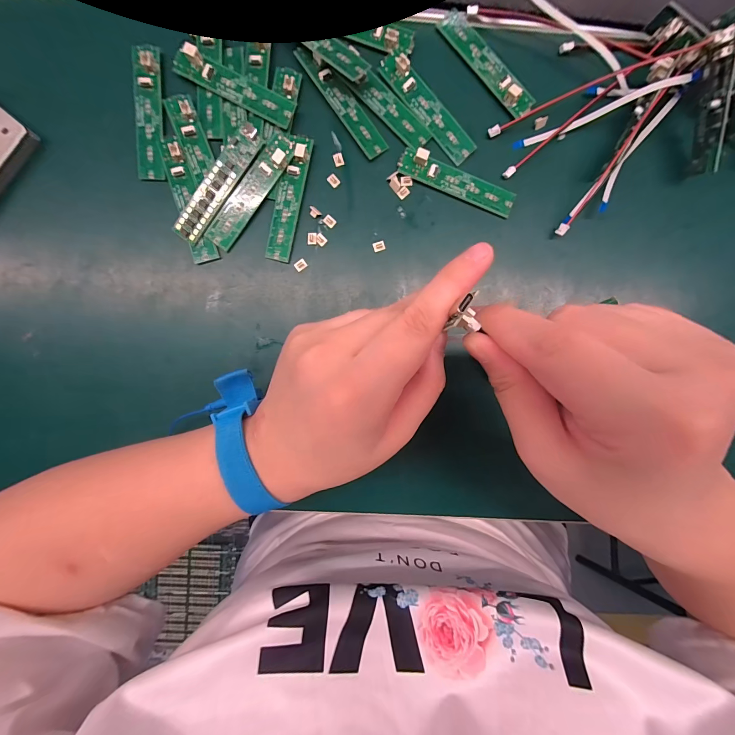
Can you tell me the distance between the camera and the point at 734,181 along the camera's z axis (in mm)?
222

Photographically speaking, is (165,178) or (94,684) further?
(165,178)

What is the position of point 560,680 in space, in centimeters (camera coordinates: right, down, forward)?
(9.2, 15.0, 14.8)

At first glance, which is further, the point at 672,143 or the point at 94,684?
the point at 672,143

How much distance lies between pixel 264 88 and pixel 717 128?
29.1 centimetres

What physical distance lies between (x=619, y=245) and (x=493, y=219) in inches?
3.77

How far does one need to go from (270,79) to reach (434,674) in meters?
0.361

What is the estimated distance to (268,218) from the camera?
0.215 metres

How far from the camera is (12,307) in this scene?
0.213m

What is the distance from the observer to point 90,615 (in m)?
0.178

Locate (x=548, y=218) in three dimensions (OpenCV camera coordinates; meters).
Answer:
(0.130, -0.107, 0.222)

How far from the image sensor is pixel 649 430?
8.9 cm

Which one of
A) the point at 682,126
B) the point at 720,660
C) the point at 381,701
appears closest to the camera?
the point at 381,701

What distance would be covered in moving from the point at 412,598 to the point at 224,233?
0.250 metres

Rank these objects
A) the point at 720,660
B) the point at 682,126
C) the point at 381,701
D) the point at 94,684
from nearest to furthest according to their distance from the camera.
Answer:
the point at 381,701 < the point at 94,684 < the point at 720,660 < the point at 682,126

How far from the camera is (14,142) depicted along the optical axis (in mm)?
198

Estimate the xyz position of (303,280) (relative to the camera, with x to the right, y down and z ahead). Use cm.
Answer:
(-4.5, -6.2, 21.9)

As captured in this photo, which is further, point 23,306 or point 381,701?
point 23,306

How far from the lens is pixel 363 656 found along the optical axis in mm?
150

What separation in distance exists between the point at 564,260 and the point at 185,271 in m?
0.270

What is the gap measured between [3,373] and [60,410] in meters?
0.047

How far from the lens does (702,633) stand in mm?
199

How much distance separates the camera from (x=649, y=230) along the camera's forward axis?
8.85 inches
